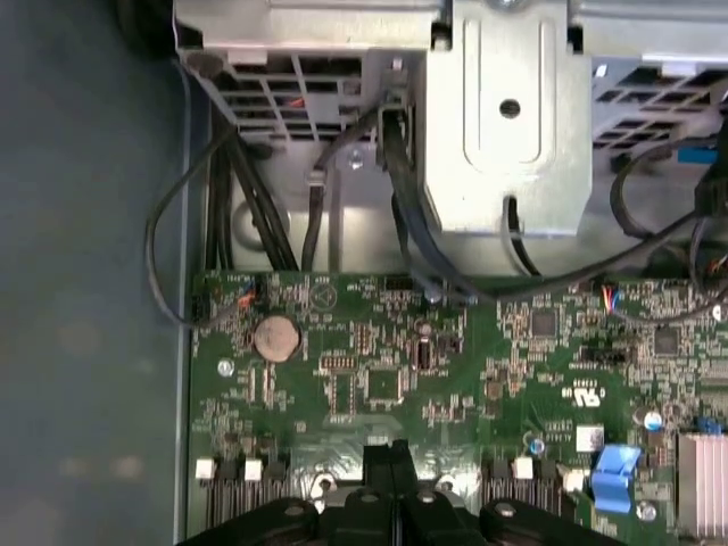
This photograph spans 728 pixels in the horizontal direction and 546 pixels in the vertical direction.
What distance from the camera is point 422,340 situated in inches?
7.68

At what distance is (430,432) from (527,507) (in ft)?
0.339

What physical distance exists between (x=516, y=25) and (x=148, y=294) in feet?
0.506

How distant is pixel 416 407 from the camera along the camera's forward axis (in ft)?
0.678

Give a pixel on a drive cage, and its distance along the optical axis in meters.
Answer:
(501,115), 0.128 meters

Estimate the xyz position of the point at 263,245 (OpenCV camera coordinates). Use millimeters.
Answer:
(-48, -16, 223)

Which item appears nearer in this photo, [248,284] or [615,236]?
[248,284]

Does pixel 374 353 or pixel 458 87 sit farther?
pixel 374 353

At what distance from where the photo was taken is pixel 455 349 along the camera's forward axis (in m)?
0.206

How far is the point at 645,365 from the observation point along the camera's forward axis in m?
0.208

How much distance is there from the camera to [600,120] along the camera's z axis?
180mm

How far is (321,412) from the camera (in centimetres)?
20.6

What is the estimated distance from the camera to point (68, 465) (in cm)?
12.5

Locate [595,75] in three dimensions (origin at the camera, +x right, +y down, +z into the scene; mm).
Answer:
(74, -64, 141)

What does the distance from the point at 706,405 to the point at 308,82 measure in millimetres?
226

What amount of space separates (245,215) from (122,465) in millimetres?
121

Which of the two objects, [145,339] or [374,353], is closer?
[145,339]

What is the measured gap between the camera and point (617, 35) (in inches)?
5.17
